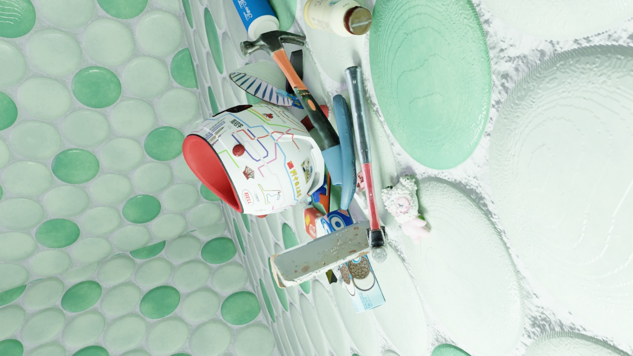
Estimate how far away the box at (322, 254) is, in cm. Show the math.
Edge pixels: (272, 274), (372, 235)
Actual span: about 21.0 cm
Apparent span = sqrt((372 - 272)^2 + (274 - 235)^2) = 107 px
Focal length: about 450 px
Distance from the camera = focal length * actual span / apparent span = 450 * 21.0 / 107 = 88.3 cm
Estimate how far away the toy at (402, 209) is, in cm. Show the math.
Edge pixels: (400, 177), (417, 243)
Actual span: about 10.9 cm
Apparent span = sqrt((417 - 400)^2 + (243 - 177)^2) = 68 px
Distance from the camera = focal length * actual span / apparent span = 450 * 10.9 / 68 = 72.1 cm
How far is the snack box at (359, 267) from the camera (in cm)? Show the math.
Edge pixels: (329, 212), (368, 310)
Actual span: about 23.3 cm
Apparent span = sqrt((368 - 329)^2 + (310 - 212)^2) = 105 px
Distance from the camera = focal length * actual span / apparent span = 450 * 23.3 / 105 = 99.9 cm
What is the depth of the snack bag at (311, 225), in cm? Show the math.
Edge pixels: (316, 208), (308, 235)
Actual span: about 7.5 cm
Apparent span = sqrt((316 - 308)^2 + (235 - 208)^2) = 28 px
Distance from the camera = focal length * actual span / apparent span = 450 * 7.5 / 28 = 120.5 cm
